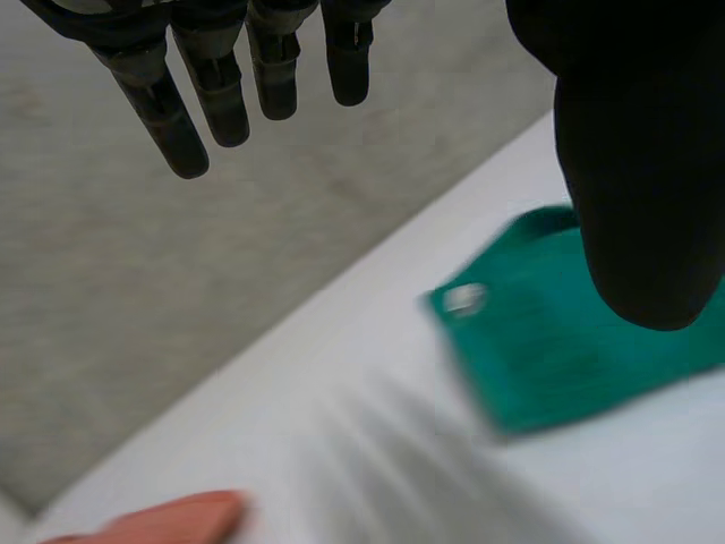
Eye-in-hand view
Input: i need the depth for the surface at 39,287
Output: 21.3 inches
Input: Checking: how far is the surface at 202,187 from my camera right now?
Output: 23.8 inches
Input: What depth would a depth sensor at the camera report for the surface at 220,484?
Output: 14.2 inches
